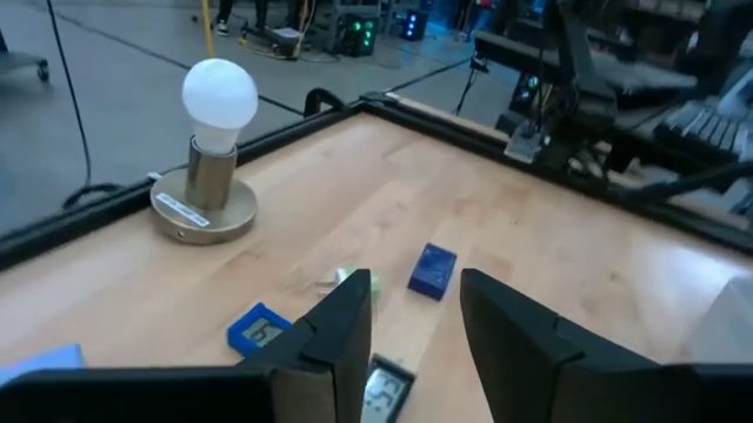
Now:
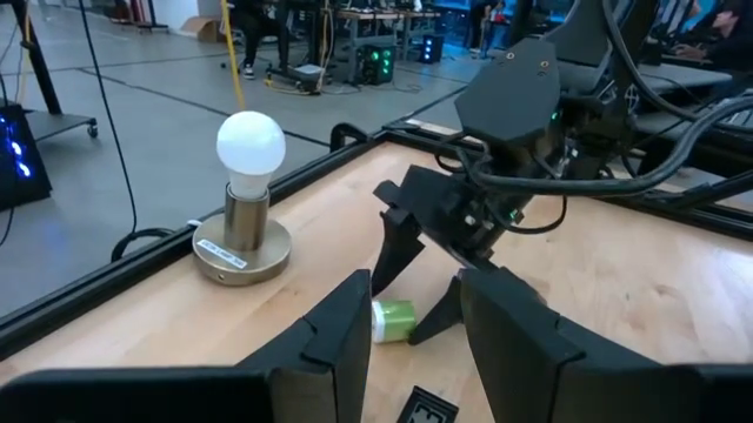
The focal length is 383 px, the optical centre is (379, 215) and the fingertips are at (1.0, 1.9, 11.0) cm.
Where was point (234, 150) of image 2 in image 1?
[202, 99]
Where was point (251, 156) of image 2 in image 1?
[220, 107]
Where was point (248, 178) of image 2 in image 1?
[216, 131]
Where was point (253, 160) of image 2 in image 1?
[222, 112]
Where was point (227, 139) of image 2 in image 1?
[195, 84]
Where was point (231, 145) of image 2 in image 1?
[199, 92]
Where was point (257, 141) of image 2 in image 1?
[228, 91]
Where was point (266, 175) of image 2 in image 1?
[235, 131]
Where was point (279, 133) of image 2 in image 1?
[252, 86]
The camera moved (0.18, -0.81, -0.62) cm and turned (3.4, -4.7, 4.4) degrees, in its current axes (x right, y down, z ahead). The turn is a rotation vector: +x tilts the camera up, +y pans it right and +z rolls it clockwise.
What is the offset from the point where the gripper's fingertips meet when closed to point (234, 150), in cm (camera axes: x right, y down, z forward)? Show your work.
In image 1: (202, 99)
Lens distortion: small, but there's too little parallax to triangulate reliably
Depth by eye ≈ 31.9 cm
Right of the camera = (x − centre x) × depth ÷ focal length = (234 − 379) × 31.9 ÷ 383 = -12.1 cm
Down from the camera = (y − centre y) × depth ÷ focal length = (150 − 215) × 31.9 ÷ 383 = -5.4 cm
Offset = (right, down, depth) − fingertips = (-12.1, -5.4, 31.9) − (1.0, 1.9, 11.0) = (-13.1, -7.3, 20.9) cm
Between the fingers? no
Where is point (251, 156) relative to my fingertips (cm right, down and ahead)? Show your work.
In image 1: (220, 107)
Lens distortion: small, but there's too little parallax to triangulate reliably
Depth by eye ≈ 32.2 cm
Right of the camera = (x − centre x) × depth ÷ focal length = (251 − 379) × 32.2 ÷ 383 = -10.8 cm
Down from the camera = (y − centre y) × depth ÷ focal length = (156 − 215) × 32.2 ÷ 383 = -5.0 cm
Offset = (right, down, depth) − fingertips = (-10.8, -5.0, 32.2) − (1.0, 1.9, 11.0) = (-11.8, -6.9, 21.2) cm
Between the fingers? no
